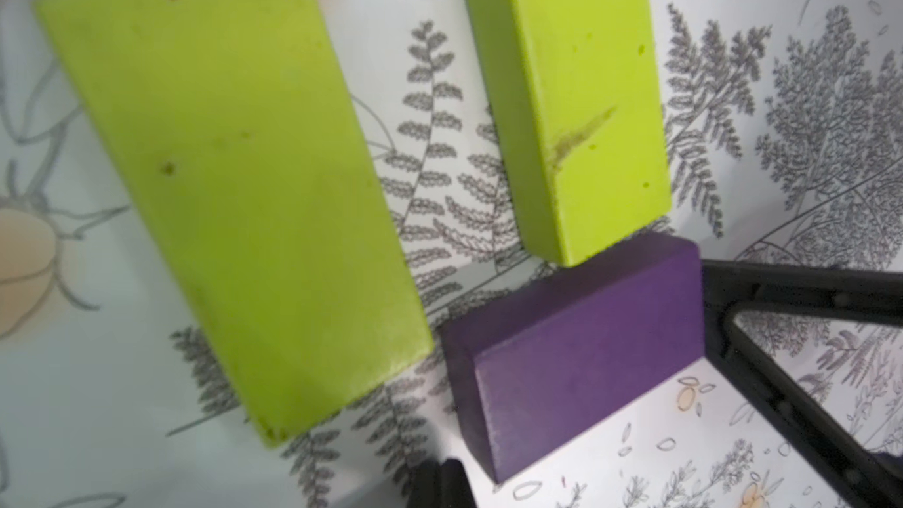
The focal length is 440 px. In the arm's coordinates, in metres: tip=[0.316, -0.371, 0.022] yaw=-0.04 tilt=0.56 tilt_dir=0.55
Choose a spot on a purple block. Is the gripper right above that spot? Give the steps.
Purple block: at (573, 352)
Going straight down, the gripper lands at: (429, 476)
Offset right in the image ≈ 0.024 m
Offset up in the image ≈ 0.028 m
Image right, in the arm's axes = (cos(yaw), sin(yaw)) = (cos(-0.04), sin(-0.04)) = (0.999, -0.040)
Image up, in the arm's axes = (-sin(yaw), cos(yaw)) = (0.040, 0.999)
Move = offset right * image right + offset up * image up = 0.024 * (0.999, -0.040) + 0.028 * (0.040, 0.999) = (0.025, 0.027) m
Goal = tip + move = (0.316, -0.371) + (0.025, 0.027) = (0.341, -0.344) m
Distance to move = sqrt(0.025^2 + 0.027^2) = 0.037 m
Lined up (within 0.02 m)? 0.037 >= 0.02, so no
